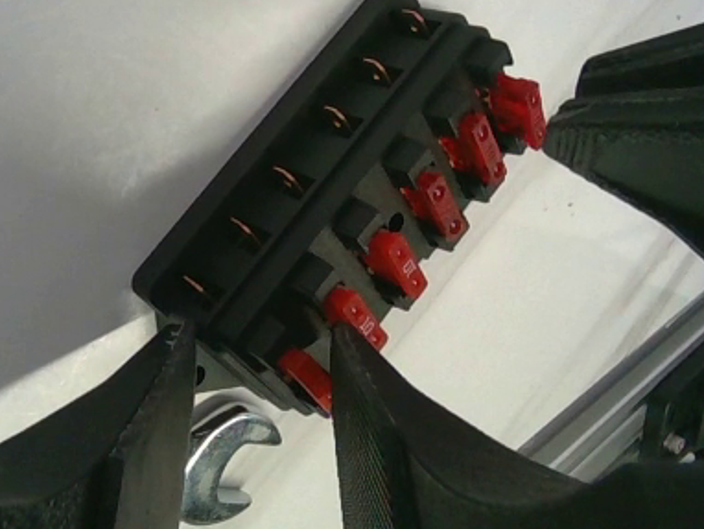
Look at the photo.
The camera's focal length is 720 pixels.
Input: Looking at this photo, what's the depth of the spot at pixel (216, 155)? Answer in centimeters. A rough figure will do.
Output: 15 cm
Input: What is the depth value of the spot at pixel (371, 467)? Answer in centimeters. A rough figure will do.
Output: 9 cm
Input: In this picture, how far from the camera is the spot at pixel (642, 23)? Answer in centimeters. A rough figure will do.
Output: 26 cm
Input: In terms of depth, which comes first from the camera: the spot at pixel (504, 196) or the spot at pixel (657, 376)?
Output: The spot at pixel (504, 196)
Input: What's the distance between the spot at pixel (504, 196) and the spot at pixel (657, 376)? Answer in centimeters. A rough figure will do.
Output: 21 cm
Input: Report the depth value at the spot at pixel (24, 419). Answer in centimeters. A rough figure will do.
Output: 14 cm
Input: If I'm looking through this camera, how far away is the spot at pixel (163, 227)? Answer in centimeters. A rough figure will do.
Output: 15 cm
